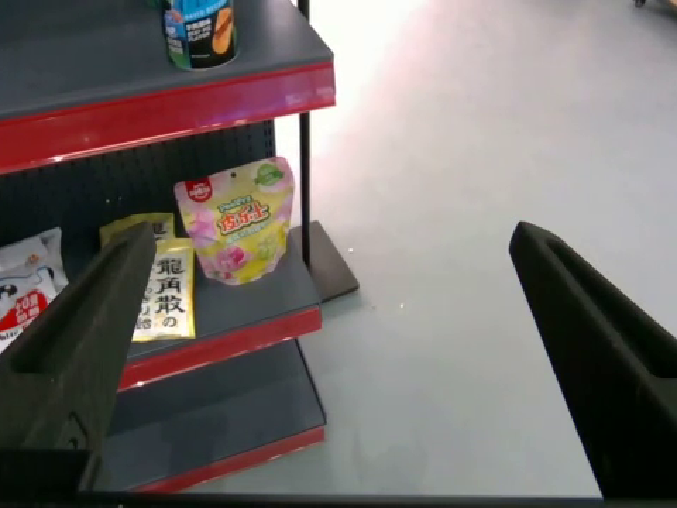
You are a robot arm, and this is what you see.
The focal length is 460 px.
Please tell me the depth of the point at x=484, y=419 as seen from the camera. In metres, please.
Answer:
The point at x=484, y=419 sits about 1.269m away.
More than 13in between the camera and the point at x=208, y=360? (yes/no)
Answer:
yes
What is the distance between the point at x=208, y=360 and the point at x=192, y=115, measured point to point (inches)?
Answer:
I get 17.4in.
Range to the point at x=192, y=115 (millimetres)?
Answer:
Depth: 405mm.
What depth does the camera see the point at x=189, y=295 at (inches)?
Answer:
The camera is 29.3in from the point at x=189, y=295.
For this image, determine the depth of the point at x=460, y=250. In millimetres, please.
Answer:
1640mm.
